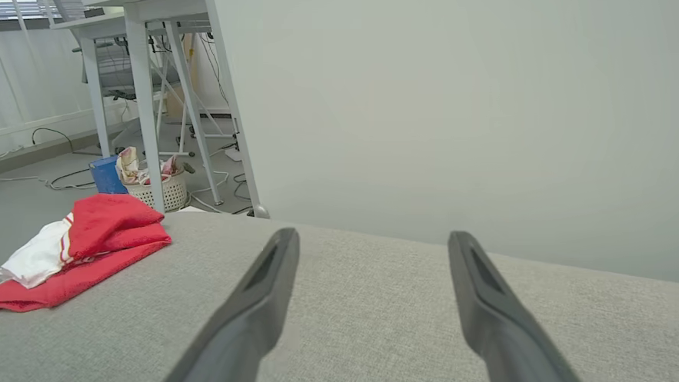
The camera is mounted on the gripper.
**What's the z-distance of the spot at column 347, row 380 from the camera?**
About 10.8in from the camera.

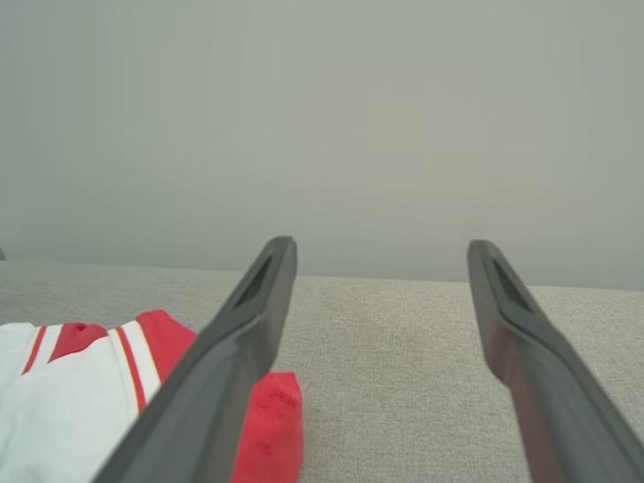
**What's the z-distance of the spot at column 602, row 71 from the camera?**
About 18.0in from the camera.

